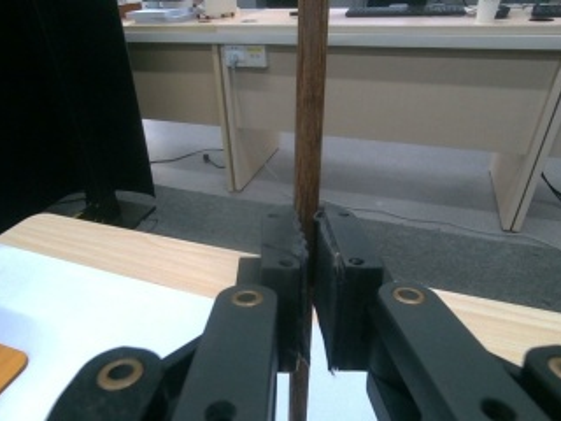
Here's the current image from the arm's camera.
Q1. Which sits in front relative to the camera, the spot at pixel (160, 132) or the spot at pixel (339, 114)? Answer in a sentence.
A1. Between the spot at pixel (160, 132) and the spot at pixel (339, 114), the lens is nearest to the spot at pixel (339, 114).

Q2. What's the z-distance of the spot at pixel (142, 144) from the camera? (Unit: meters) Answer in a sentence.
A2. Relative to the camera, the spot at pixel (142, 144) sits at a depth of 1.43 m.

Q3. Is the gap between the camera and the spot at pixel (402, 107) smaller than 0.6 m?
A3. no

